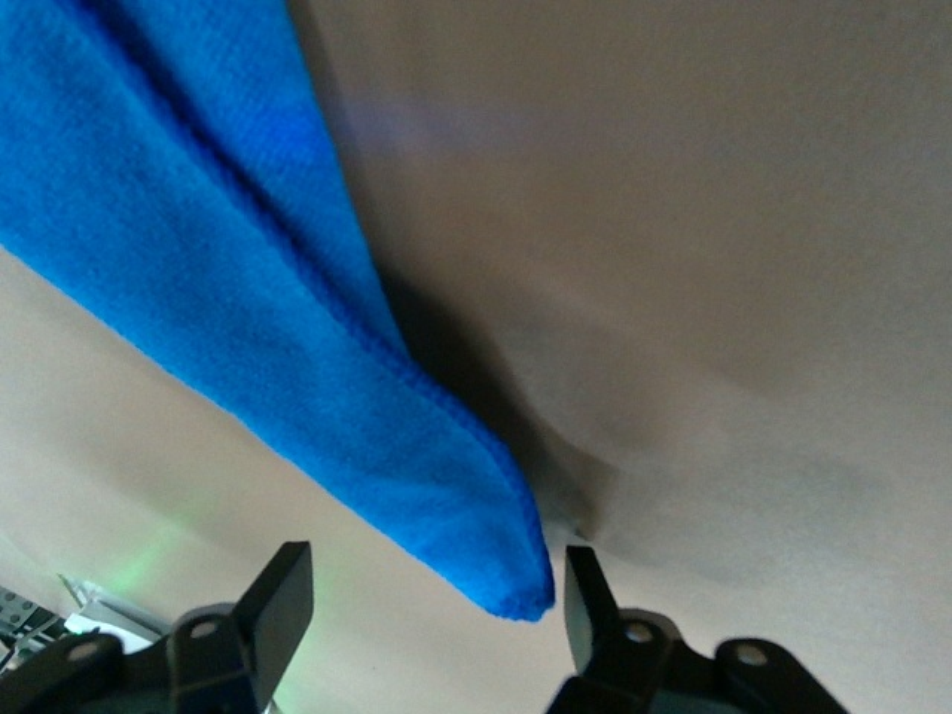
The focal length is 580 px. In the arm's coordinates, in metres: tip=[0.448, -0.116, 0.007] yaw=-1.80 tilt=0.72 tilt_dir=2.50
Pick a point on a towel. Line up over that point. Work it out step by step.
Towel: at (173, 192)
Going straight down, the gripper lands at: (441, 568)
Offset right in the picture ≈ -0.045 m
Offset up in the picture ≈ 0.109 m
Picture right, in the arm's axes = (cos(yaw), sin(yaw)) = (cos(-1.80), sin(-1.80)) = (-0.227, -0.974)
Picture up, in the arm's axes = (-sin(yaw), cos(yaw)) = (0.974, -0.227)
Move = offset right · picture right + offset up · picture up = -0.045 · (-0.227, -0.974) + 0.109 · (0.974, -0.227) = (0.116, 0.019) m
Target = tip + move = (0.448, -0.116) + (0.116, 0.019) = (0.564, -0.097) m
Length of the move = √(0.116² + 0.019²) = 0.118 m
Lined up to begin with (within 0.02 m)? 0.118 ≥ 0.02, so no
